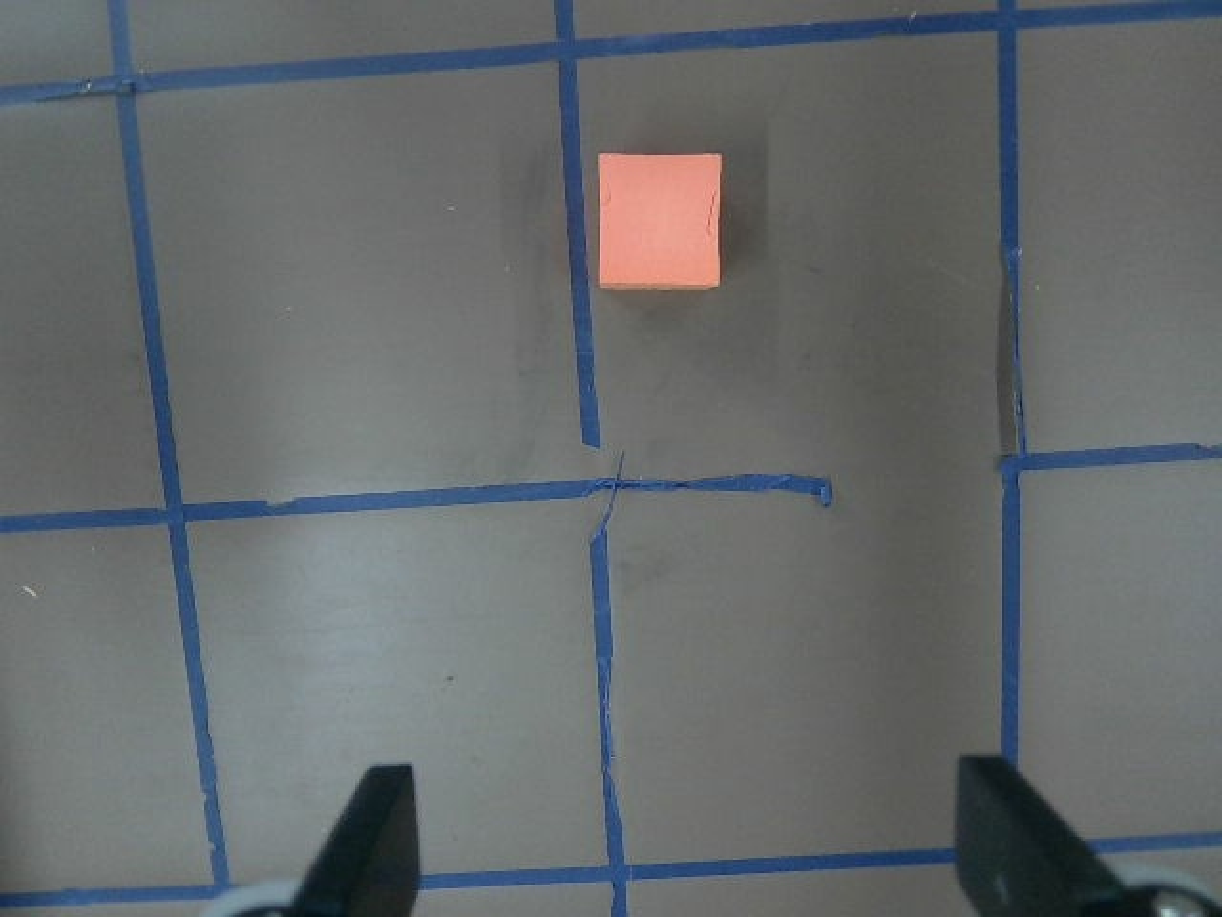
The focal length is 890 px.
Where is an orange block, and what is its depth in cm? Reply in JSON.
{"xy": [659, 201], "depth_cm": 42.9}
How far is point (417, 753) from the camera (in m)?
0.530
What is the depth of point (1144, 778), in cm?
52.5
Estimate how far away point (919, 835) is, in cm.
53.2
